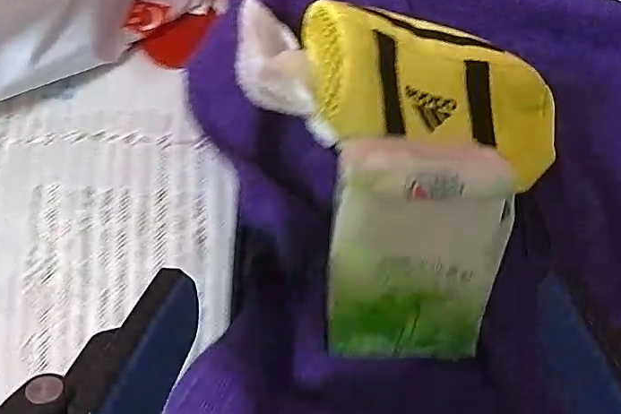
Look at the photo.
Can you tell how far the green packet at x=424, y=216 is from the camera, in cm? 16.2 cm.
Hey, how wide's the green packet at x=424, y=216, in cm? 5.5 cm.
